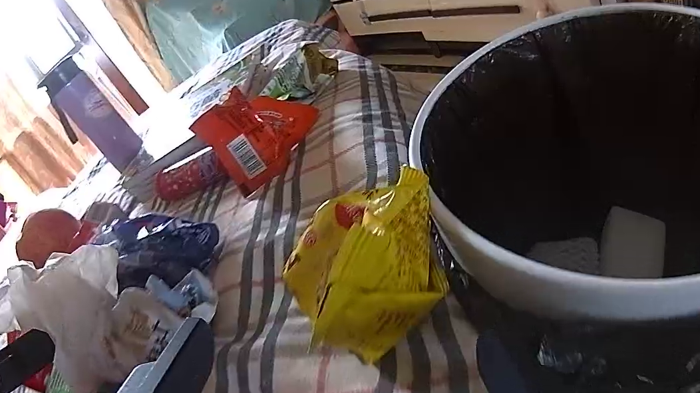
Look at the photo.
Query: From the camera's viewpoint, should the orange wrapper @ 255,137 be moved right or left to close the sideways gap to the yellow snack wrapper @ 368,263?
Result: right
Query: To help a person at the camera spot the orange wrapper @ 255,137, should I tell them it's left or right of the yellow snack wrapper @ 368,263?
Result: left
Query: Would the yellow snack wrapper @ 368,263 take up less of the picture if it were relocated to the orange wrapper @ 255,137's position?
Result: yes
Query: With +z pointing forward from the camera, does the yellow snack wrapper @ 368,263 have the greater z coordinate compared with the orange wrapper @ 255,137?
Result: no
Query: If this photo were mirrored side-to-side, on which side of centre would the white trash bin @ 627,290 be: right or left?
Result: left
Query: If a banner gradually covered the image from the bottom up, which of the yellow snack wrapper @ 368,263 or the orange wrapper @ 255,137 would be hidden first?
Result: the yellow snack wrapper
